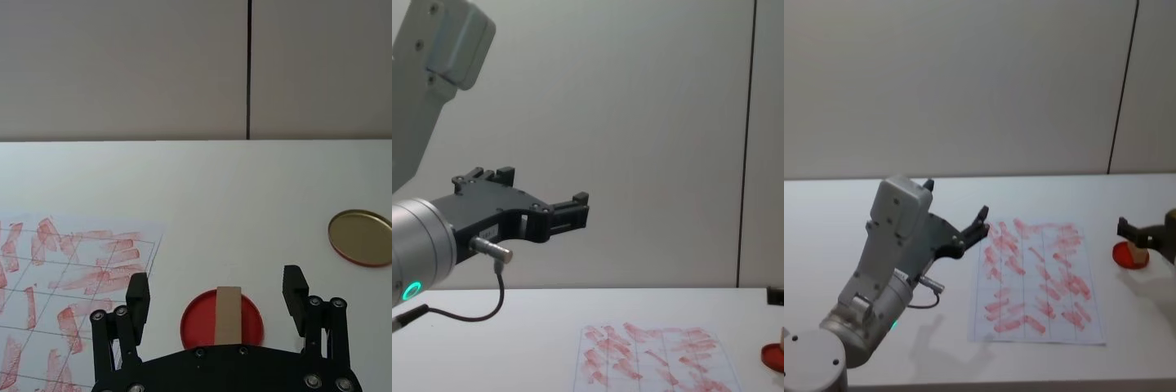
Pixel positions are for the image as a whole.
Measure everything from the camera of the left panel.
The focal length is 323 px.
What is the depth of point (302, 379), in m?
0.110
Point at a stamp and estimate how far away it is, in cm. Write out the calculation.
Pixel: (229, 314)
Edges: (215, 315), (241, 315)
Size in pixels = 241 - 215 = 26 px
Actual size ≈ 1.7 cm
Depth = focal length × actual size / size in pixels = 323 × 1.7 / 26 = 21.1 cm
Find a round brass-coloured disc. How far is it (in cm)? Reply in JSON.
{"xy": [365, 237], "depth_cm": 30.6}
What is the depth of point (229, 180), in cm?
37.8
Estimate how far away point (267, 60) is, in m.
0.360
